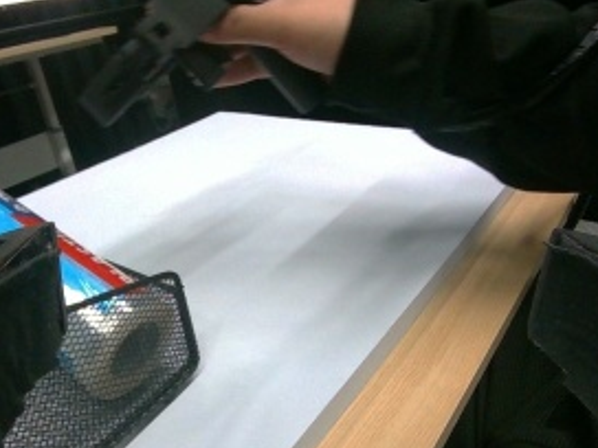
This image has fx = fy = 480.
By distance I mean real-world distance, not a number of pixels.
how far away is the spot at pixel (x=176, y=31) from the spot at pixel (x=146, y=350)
17.4 cm
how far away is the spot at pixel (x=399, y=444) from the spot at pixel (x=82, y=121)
211.4 cm
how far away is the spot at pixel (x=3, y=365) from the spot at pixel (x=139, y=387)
19.7 cm
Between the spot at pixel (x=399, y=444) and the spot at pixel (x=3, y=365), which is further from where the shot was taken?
the spot at pixel (x=399, y=444)
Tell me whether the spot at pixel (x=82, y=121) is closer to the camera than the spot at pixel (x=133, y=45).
no
